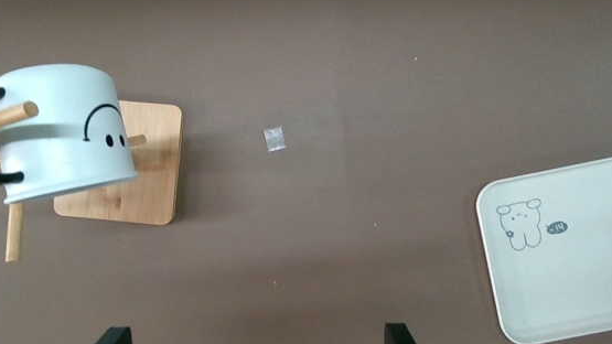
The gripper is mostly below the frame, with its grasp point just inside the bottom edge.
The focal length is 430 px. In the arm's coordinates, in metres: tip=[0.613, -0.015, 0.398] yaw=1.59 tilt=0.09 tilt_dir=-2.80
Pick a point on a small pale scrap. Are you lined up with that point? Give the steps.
Small pale scrap: at (274, 135)
Going straight down, the gripper lands at: (290, 220)
Error right in the picture: about -0.020 m
Error up in the picture: about 0.115 m
Picture right, in the arm's axes = (cos(yaw), sin(yaw)) = (cos(1.59), sin(1.59)) = (-0.019, 1.000)
Picture up, in the arm's axes = (-sin(yaw), cos(yaw)) = (-1.000, -0.019)
Move = error right * picture right + error up * picture up = -0.020 * (-0.019, 1.000) + 0.115 * (-1.000, -0.019) = (-0.115, -0.022) m
Goal = tip + move = (0.613, -0.015) + (-0.115, -0.022) = (0.498, -0.037) m
Length of the move = sqrt((-0.115)^2 + (-0.022)^2) = 0.117 m
Lined up (within 0.02 m)? 0.117 >= 0.02, so no
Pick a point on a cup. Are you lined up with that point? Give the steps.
Cup: at (70, 149)
Going straight down, the gripper lands at: (290, 220)
Error right in the picture: about -0.142 m
Error up in the picture: about 0.083 m
Picture right, in the arm's axes = (cos(yaw), sin(yaw)) = (cos(1.59), sin(1.59)) = (-0.019, 1.000)
Picture up, in the arm's axes = (-sin(yaw), cos(yaw)) = (-1.000, -0.019)
Move = error right * picture right + error up * picture up = -0.142 * (-0.019, 1.000) + 0.083 * (-1.000, -0.019) = (-0.080, -0.144) m
Goal = tip + move = (0.613, -0.015) + (-0.080, -0.144) = (0.533, -0.159) m
Length of the move = sqrt((-0.080)^2 + (-0.144)^2) = 0.165 m
Lined up (within 0.02 m)? 0.165 >= 0.02, so no
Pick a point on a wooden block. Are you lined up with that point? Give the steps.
Wooden block: at (143, 201)
Going straight down, the gripper lands at: (290, 220)
Error right in the picture: about -0.195 m
Error up in the picture: about 0.031 m
Picture right, in the arm's axes = (cos(yaw), sin(yaw)) = (cos(1.59), sin(1.59)) = (-0.019, 1.000)
Picture up, in the arm's axes = (-sin(yaw), cos(yaw)) = (-1.000, -0.019)
Move = error right * picture right + error up * picture up = -0.195 * (-0.019, 1.000) + 0.031 * (-1.000, -0.019) = (-0.027, -0.196) m
Goal = tip + move = (0.613, -0.015) + (-0.027, -0.196) = (0.586, -0.211) m
Length of the move = sqrt((-0.027)^2 + (-0.196)^2) = 0.198 m
Lined up (within 0.02 m)? 0.198 >= 0.02, so no
